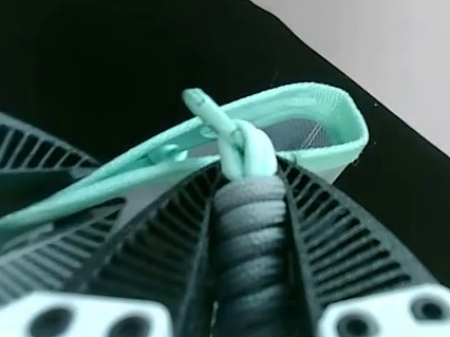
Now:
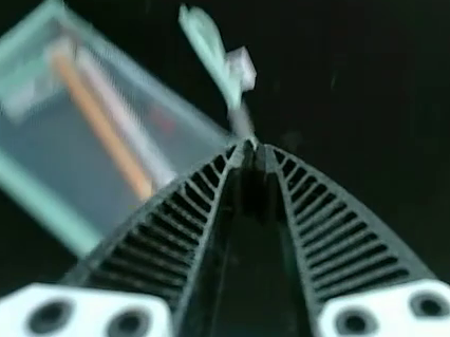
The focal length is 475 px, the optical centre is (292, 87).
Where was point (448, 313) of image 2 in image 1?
on the gripper
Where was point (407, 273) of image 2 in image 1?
on the gripper
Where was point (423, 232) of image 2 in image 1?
out of view
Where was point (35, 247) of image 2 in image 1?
out of view
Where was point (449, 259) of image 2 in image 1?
out of view
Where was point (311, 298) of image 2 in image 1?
on the gripper
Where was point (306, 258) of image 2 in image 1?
on the gripper
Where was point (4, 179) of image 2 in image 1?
out of view
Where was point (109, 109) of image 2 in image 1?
out of view
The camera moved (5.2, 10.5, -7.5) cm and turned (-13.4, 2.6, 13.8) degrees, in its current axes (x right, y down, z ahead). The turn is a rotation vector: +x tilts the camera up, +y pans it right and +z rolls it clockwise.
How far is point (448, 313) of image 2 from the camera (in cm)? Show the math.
Same point in image 1: it moves with the camera, so can't triangulate
Depth ≈ 7.9 cm
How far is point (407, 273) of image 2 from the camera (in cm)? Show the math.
Same point in image 1: it moves with the camera, so can't triangulate
Depth ≈ 8.9 cm
